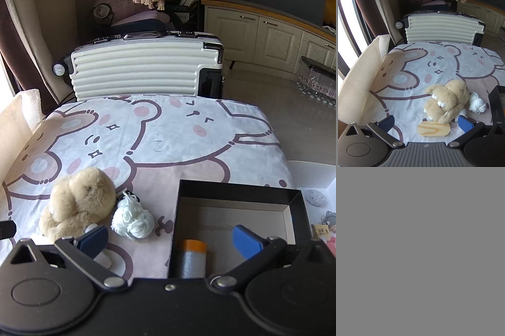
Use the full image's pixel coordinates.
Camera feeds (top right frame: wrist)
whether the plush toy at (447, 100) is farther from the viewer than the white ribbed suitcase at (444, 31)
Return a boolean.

false

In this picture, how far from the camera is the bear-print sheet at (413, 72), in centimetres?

41.4 centimetres

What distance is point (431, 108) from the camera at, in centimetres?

25.9 centimetres

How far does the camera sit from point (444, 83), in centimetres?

35.9 centimetres

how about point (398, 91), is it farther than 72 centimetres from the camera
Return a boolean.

false

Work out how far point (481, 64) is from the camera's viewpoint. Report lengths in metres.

0.419 metres

